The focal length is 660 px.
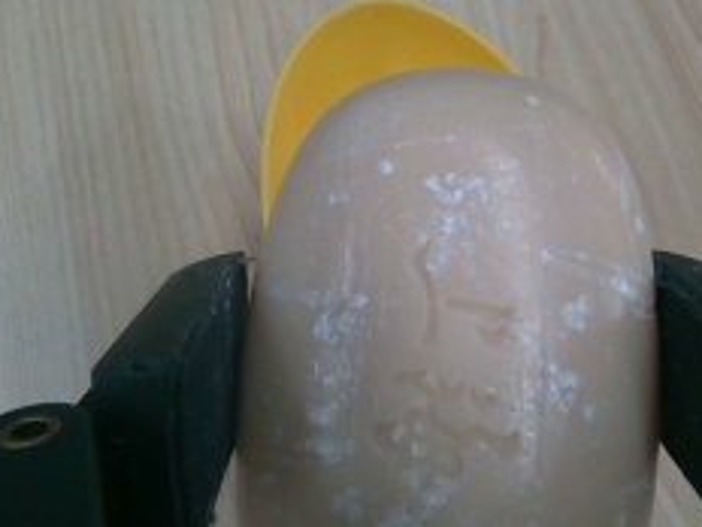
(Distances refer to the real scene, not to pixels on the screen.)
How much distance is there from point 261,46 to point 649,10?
0.143m

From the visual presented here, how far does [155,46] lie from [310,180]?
166 mm

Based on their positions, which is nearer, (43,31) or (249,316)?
(249,316)

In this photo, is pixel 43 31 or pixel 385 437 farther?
pixel 43 31

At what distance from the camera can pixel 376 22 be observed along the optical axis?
0.171 meters

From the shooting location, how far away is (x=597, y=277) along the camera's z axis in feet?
0.253

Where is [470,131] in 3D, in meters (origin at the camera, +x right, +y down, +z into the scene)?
(0.015, -0.017, 0.084)

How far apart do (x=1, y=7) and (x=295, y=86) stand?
132 millimetres

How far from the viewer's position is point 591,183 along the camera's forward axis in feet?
0.269

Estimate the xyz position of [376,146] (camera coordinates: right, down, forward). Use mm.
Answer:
(3, -15, 85)

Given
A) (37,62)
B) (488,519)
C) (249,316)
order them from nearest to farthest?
(488,519) < (249,316) < (37,62)

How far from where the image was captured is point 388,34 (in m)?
0.173

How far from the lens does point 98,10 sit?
23.2 cm

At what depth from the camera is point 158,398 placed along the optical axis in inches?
2.56

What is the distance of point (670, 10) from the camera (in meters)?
0.238

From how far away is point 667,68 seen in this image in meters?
0.230

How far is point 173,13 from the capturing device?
233mm

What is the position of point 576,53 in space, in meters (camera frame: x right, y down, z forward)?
(0.081, -0.075, 0.231)

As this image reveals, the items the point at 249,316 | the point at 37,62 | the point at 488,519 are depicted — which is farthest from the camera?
the point at 37,62

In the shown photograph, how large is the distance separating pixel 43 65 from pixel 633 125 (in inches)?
7.91

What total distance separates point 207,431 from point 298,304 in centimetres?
1.8

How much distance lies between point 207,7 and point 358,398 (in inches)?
7.82
